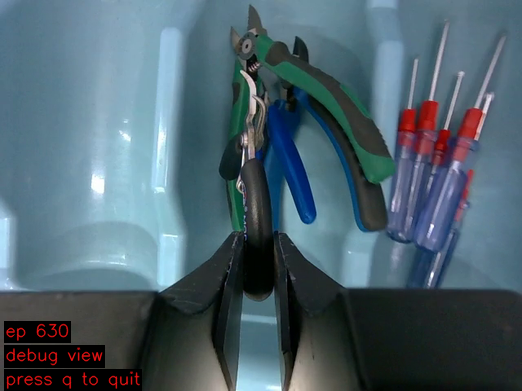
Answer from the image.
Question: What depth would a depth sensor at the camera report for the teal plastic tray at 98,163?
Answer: Somewhere near 252 millimetres.

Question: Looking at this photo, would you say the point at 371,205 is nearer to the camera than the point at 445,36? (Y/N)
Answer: Y

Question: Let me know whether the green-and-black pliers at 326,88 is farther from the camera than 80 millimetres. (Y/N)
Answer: Y

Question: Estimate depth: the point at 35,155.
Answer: Maybe 228 millimetres.

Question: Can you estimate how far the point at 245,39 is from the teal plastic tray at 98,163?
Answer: It comes to 147 millimetres.

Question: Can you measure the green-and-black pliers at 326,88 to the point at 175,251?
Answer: About 134 millimetres apart.

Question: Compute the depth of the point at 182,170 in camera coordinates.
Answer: I'd estimate 191 millimetres.

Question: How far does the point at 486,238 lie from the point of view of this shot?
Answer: That's 215 millimetres.

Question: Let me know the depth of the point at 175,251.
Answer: Roughly 207 millimetres from the viewpoint.

